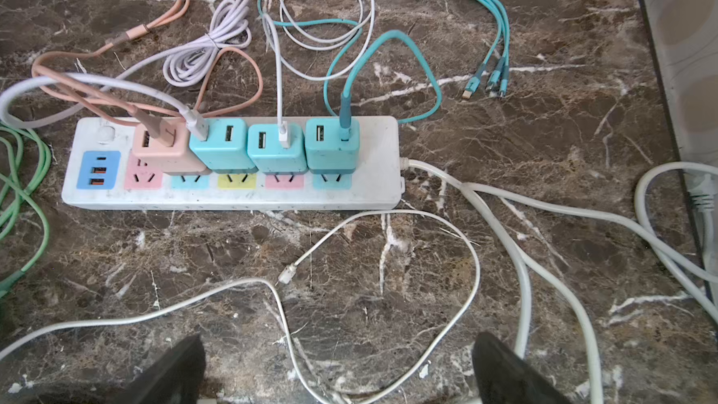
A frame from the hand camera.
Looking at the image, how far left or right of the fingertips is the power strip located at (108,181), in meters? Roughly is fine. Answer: left 0.20 m
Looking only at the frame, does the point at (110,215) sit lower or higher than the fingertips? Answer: higher
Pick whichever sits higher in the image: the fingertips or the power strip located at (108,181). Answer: the power strip located at (108,181)
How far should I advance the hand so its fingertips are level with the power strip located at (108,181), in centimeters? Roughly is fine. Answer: about 16 cm
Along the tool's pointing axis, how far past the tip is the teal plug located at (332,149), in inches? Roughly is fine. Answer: about 5 in
